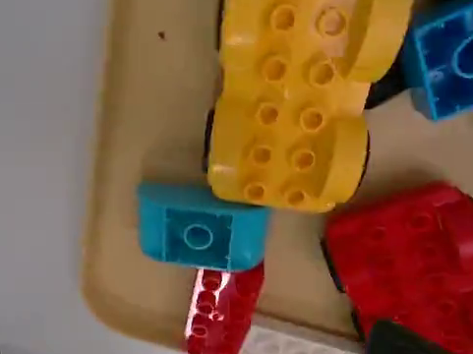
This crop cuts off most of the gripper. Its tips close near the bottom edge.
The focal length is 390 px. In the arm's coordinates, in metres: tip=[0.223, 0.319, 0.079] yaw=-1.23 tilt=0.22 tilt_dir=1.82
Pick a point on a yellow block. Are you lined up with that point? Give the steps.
Yellow block: pixel (302, 56)
Going straight down, the gripper lands at: (221, 204)
Error right in the image ≈ 0.027 m
Error up in the image ≈ 0.061 m
Image right, in the arm's axes = (cos(yaw), sin(yaw)) = (cos(-1.23), sin(-1.23)) = (0.334, -0.942)
Image up, in the arm's axes = (-sin(yaw), cos(yaw)) = (0.942, 0.334)
Move = error right × image right + error up × image up = 0.027 × (0.334, -0.942) + 0.061 × (0.942, 0.334) = (0.066, -0.005) m
Goal = tip + move = (0.223, 0.319) + (0.066, -0.005) = (0.289, 0.314) m
Distance to move = √(0.066² + (-0.005)²) = 0.066 m
Lined up (within 0.02 m)? 0.066 ≥ 0.02, so no
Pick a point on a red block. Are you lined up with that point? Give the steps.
Red block: pixel (223, 304)
Going straight down, the gripper lands at: (221, 204)
Error right in the image ≈ 0.002 m
Error up in the image ≈ -0.060 m
Image right, in the arm's axes = (cos(yaw), sin(yaw)) = (cos(-1.23), sin(-1.23)) = (0.334, -0.942)
Image up, in the arm's axes = (-sin(yaw), cos(yaw)) = (0.942, 0.334)
Move = error right × image right + error up × image up = 0.002 × (0.334, -0.942) + (-0.060) × (0.942, 0.334) = (-0.056, -0.022) m
Goal = tip + move = (0.223, 0.319) + (-0.056, -0.022) = (0.167, 0.297) m
Distance to move = √((-0.056)² + (-0.022)²) = 0.060 m
Lined up (within 0.02 m)? 0.060 ≥ 0.02, so no
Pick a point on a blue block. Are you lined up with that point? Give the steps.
Blue block: pixel (193, 228)
Going straight down, the gripper lands at: (221, 204)
Error right in the image ≈ -0.013 m
Error up in the image ≈ -0.015 m
Image right, in the arm's axes = (cos(yaw), sin(yaw)) = (cos(-1.23), sin(-1.23)) = (0.334, -0.942)
Image up, in the arm's axes = (-sin(yaw), cos(yaw)) = (0.942, 0.334)
Move = error right × image right + error up × image up = -0.013 × (0.334, -0.942) + (-0.015) × (0.942, 0.334) = (-0.018, 0.007) m
Goal = tip + move = (0.223, 0.319) + (-0.018, 0.007) = (0.205, 0.326) m
Distance to move = √((-0.018)² + 0.007²) = 0.019 m
Lined up (within 0.02 m)? 0.019 < 0.02, so yes
